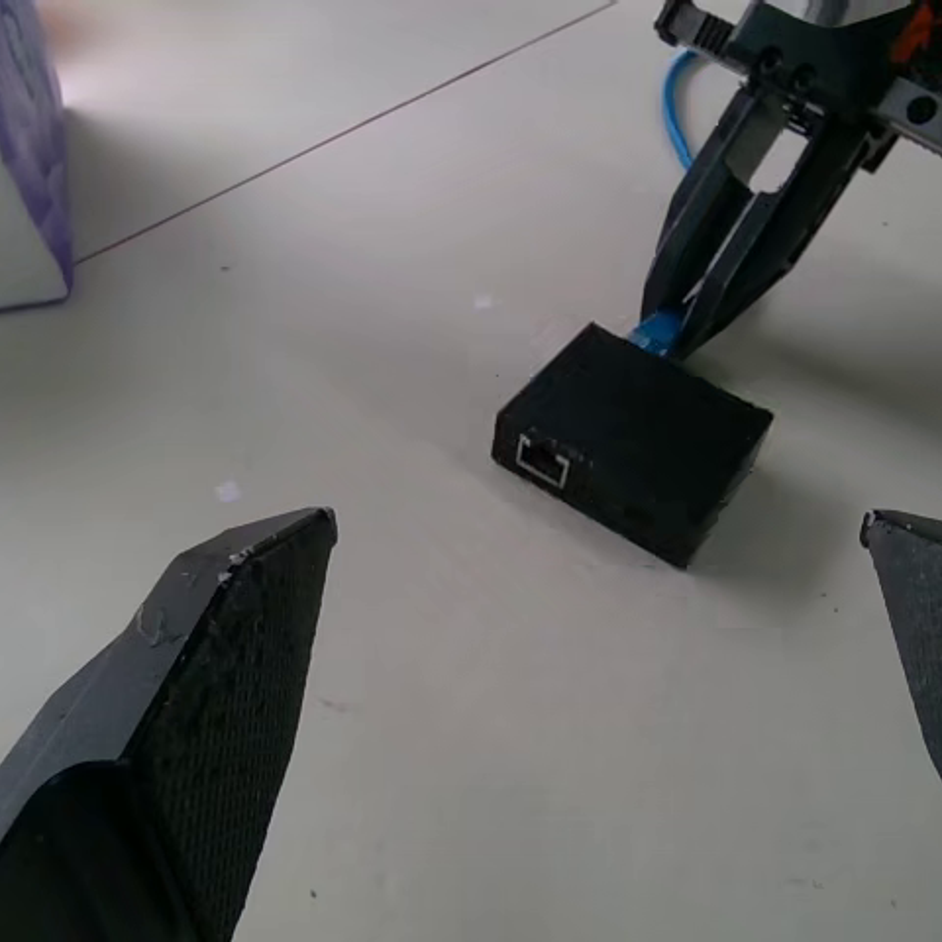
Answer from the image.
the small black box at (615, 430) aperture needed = 2.4 in.
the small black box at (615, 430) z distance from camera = 8.0 in.
